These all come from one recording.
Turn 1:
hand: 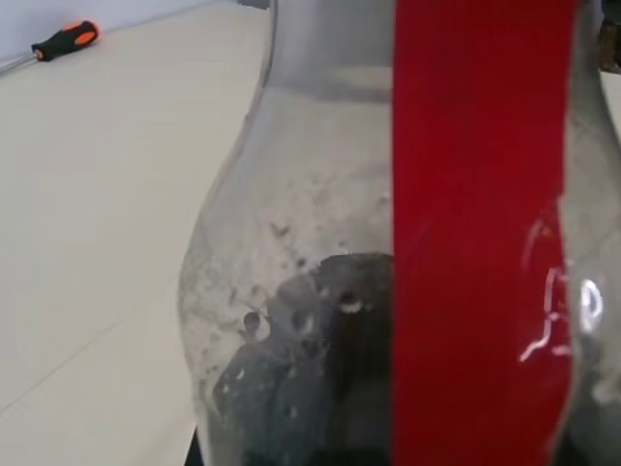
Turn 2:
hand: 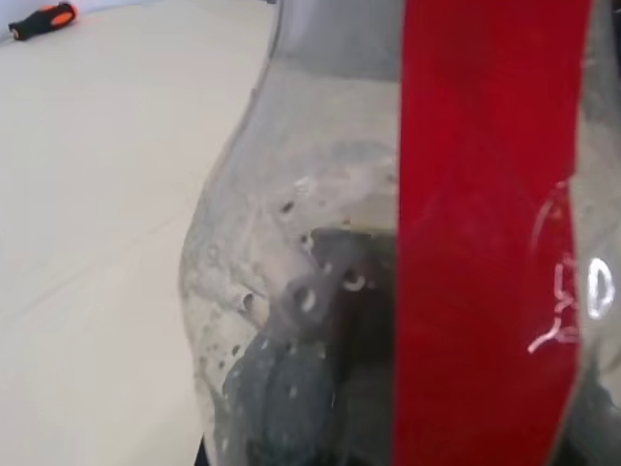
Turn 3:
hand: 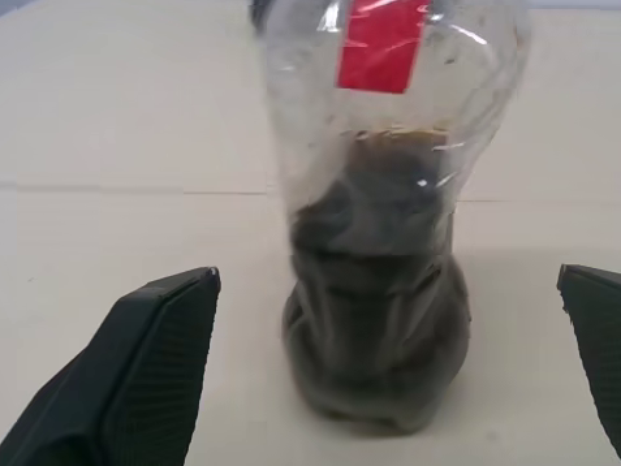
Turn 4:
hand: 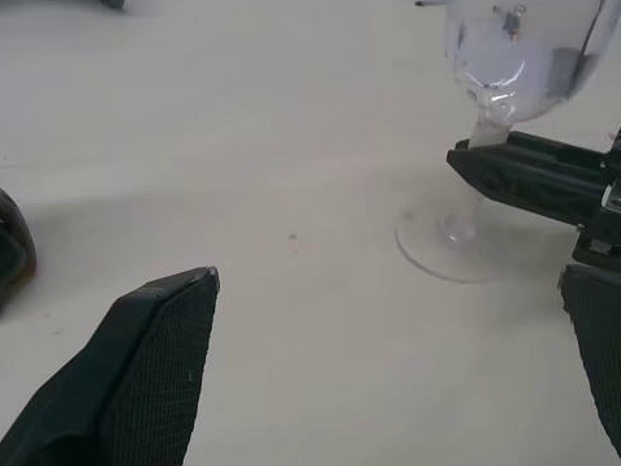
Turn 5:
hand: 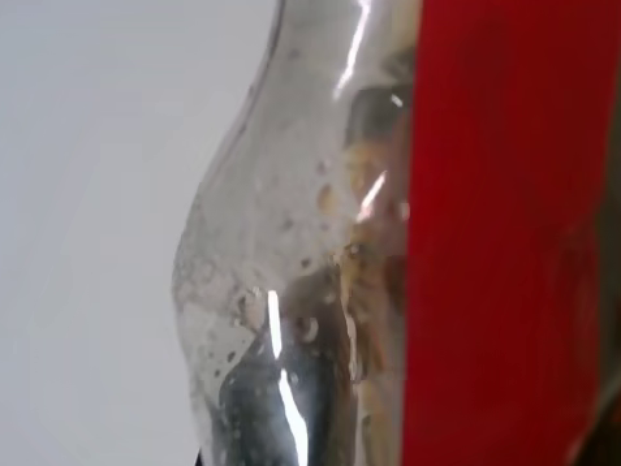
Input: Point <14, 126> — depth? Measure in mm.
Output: 328 mm
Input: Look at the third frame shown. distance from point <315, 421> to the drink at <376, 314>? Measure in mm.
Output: 47 mm
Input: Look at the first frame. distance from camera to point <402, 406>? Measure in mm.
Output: 66 mm
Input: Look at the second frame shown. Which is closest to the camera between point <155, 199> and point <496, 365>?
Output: Point <496, 365>
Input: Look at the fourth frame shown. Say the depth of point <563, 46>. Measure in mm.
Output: 196 mm
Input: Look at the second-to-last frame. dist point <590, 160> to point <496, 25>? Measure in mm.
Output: 80 mm
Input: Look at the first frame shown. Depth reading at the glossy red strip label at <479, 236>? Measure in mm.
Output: 75 mm
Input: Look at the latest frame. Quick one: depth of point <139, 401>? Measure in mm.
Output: 320 mm
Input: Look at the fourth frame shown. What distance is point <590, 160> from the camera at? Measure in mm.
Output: 230 mm
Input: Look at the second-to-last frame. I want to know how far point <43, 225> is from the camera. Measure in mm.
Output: 273 mm
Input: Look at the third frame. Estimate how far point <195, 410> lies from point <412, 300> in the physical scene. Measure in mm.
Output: 56 mm
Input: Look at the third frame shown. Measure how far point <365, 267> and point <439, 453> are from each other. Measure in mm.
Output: 65 mm
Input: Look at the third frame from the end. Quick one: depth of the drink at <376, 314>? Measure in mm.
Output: 119 mm
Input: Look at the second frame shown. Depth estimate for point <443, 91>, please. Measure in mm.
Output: 72 mm
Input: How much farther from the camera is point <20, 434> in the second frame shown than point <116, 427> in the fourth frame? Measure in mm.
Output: 157 mm
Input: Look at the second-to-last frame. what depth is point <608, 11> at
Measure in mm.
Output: 185 mm
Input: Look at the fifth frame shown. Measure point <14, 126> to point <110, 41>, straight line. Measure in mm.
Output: 80 mm
